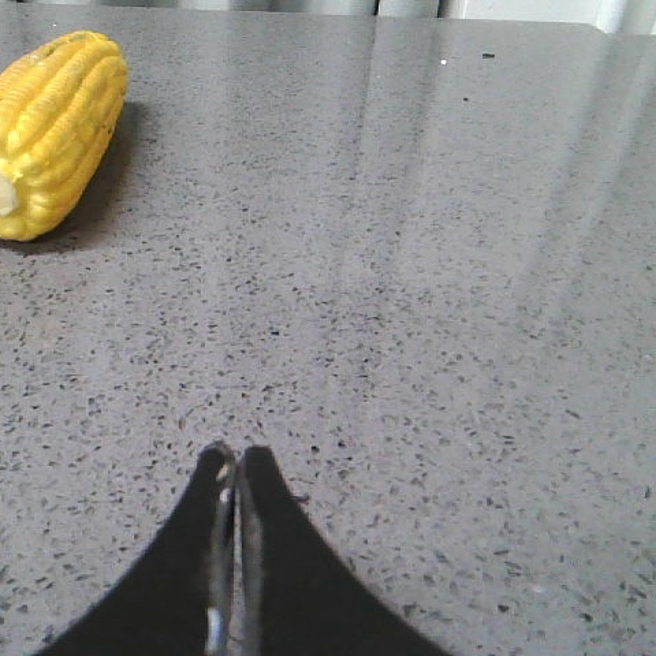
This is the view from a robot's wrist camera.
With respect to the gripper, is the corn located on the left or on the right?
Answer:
Left.
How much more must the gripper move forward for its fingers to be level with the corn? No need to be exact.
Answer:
133 mm.
